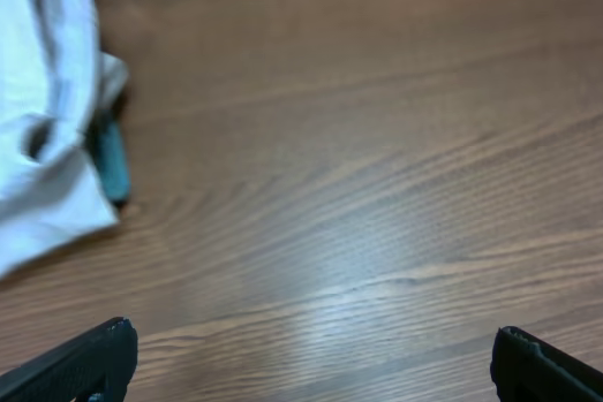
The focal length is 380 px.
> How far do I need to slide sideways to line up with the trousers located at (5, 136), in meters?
Left 0.218 m.
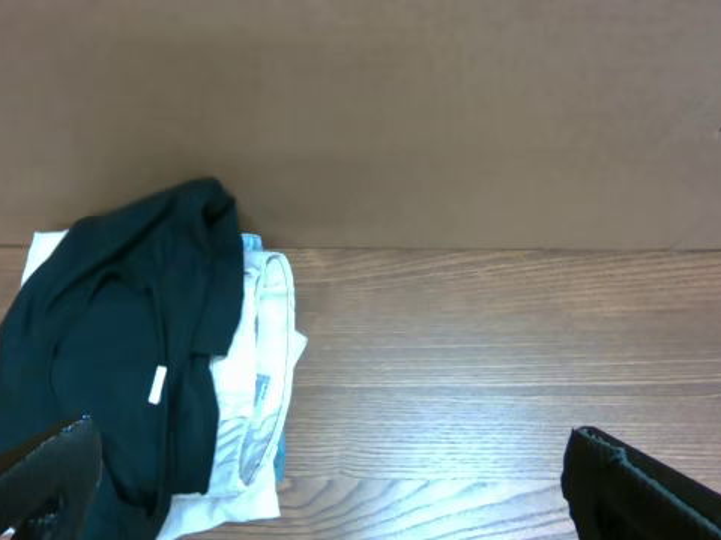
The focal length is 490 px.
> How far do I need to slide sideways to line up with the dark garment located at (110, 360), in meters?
Left 0.173 m.
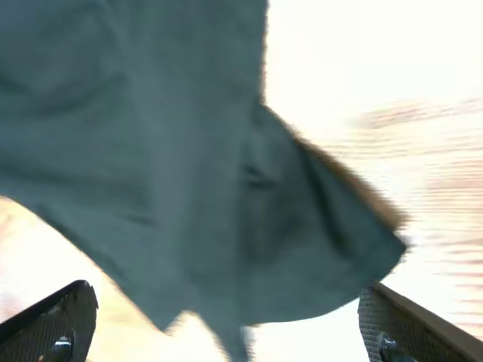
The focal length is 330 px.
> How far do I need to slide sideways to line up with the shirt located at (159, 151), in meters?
Left 0.053 m.
